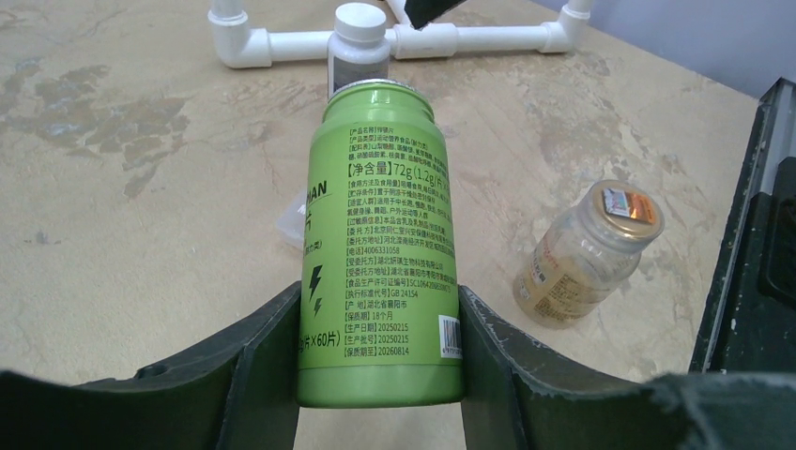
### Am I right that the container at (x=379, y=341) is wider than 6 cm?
no

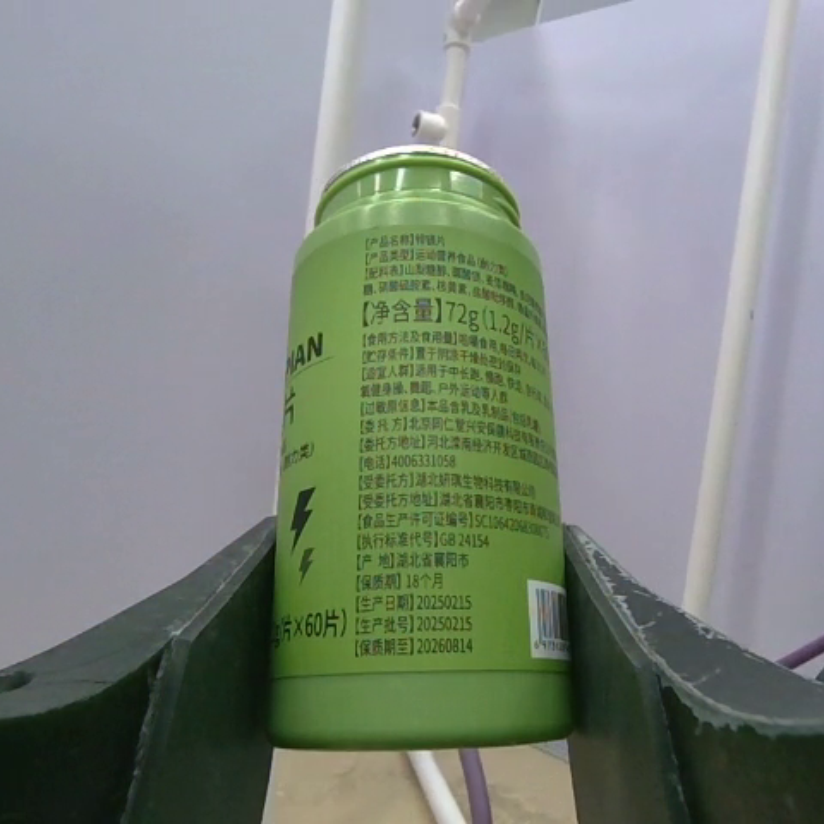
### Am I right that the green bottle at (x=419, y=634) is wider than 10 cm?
no

